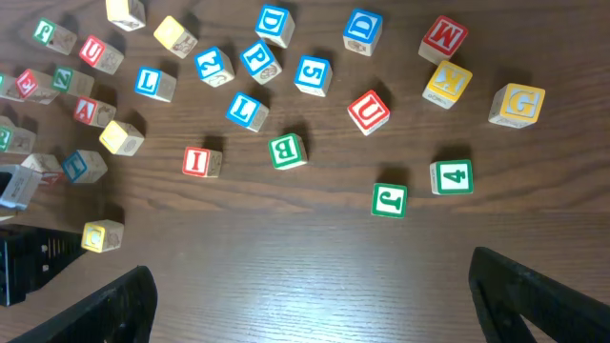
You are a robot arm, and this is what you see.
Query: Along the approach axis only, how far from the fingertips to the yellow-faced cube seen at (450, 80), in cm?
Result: 21.9 centimetres in the pointing direction.
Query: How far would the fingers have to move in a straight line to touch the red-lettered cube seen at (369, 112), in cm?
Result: I'd put it at 23.0 centimetres.
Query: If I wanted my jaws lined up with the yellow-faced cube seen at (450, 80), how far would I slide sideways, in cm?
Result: 13.4 centimetres right.
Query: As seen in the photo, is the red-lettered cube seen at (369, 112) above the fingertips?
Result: Yes.
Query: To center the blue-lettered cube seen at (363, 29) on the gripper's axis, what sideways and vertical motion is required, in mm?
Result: It's 58 millimetres right and 71 millimetres up.
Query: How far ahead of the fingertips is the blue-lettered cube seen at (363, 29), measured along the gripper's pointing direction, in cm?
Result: 25.9 centimetres or so.
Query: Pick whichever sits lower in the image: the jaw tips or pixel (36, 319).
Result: In the image, pixel (36, 319) appears lower than the jaw tips.
